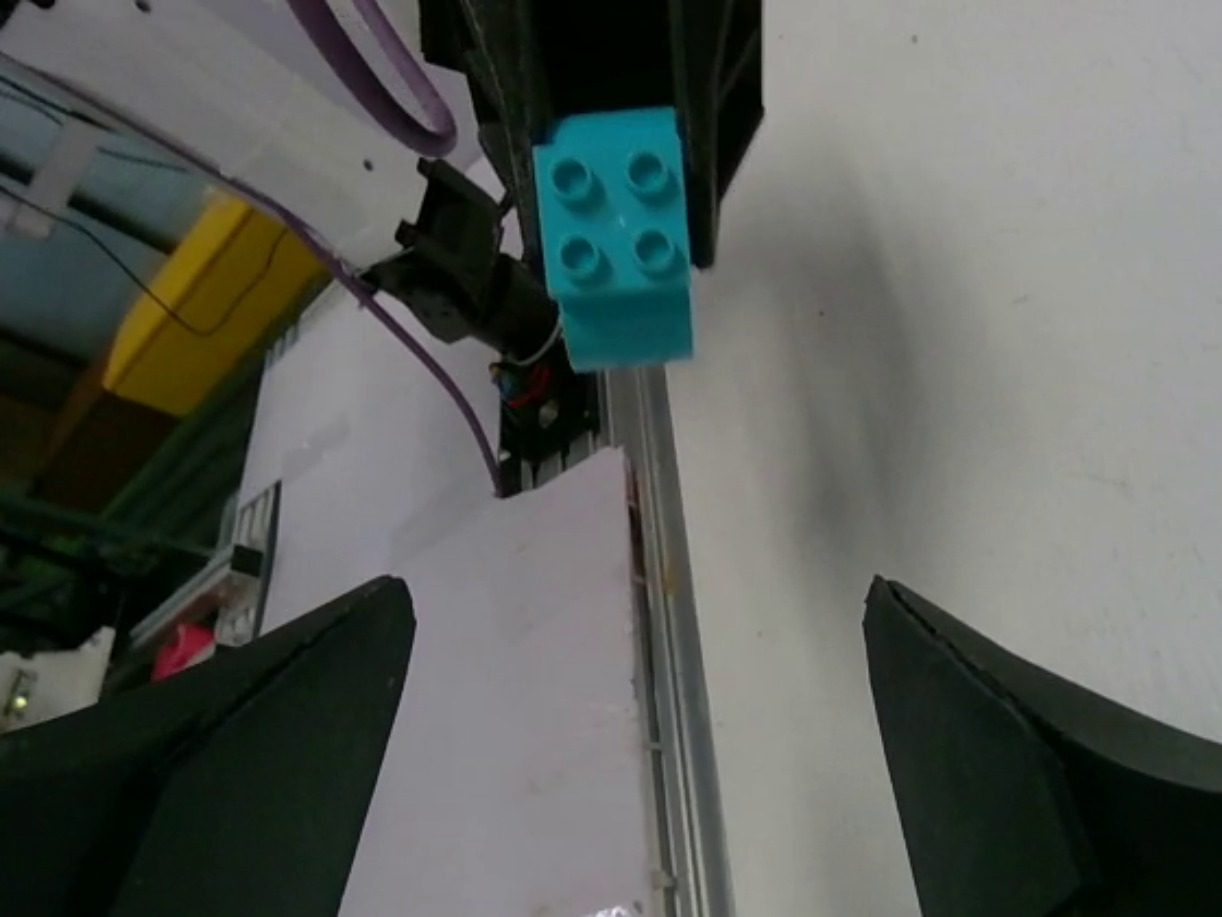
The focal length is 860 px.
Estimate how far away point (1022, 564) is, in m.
0.333
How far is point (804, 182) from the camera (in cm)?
49.9
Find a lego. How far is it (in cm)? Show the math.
Location: (609, 173)
Opposite edges: (604, 114), (625, 365)
Span in the image = sqrt((625 - 604)^2 + (365 - 114)^2) = 252 px
True span ≈ 5.6 cm
Distance from the camera = focal length * true span / span in the image = 860 * 5.6 / 252 = 19.1 cm
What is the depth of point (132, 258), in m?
3.972
